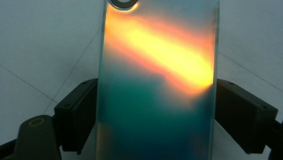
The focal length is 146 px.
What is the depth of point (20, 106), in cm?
10.4
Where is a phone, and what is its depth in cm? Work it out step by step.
Pixel: (157, 82)
Endpoints: (98, 77), (214, 82)
Span in the image = sqrt((214 - 98)^2 + (82 - 77)^2) = 116 px
Physical span: about 6.8 cm
Distance from the camera = focal length * physical span / span in the image = 146 * 6.8 / 116 = 8.6 cm
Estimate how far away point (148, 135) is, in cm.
8.4
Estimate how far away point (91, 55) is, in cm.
10.4
